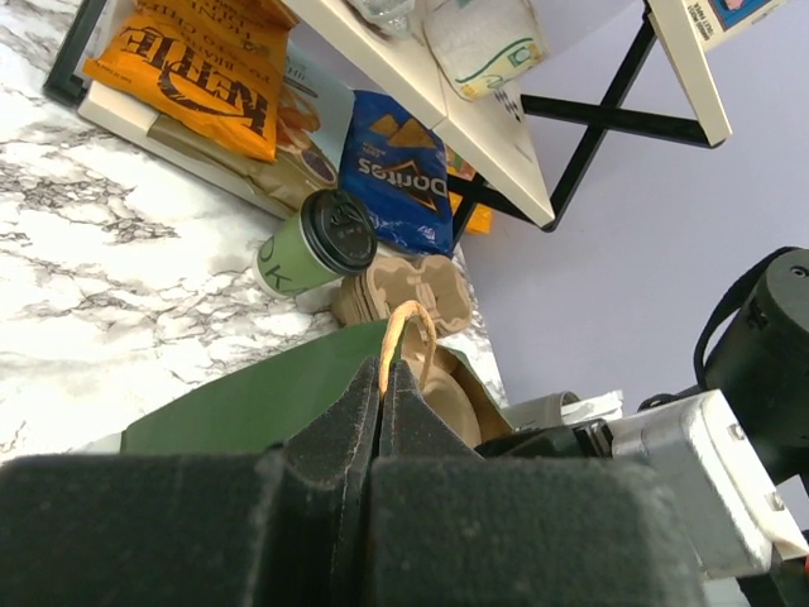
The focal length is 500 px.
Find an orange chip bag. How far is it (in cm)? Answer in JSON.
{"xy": [200, 60], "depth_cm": 46.4}
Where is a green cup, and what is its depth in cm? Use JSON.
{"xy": [326, 243], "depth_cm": 45.1}
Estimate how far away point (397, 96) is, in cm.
43.3
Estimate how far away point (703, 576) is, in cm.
13.0
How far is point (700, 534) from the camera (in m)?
0.130
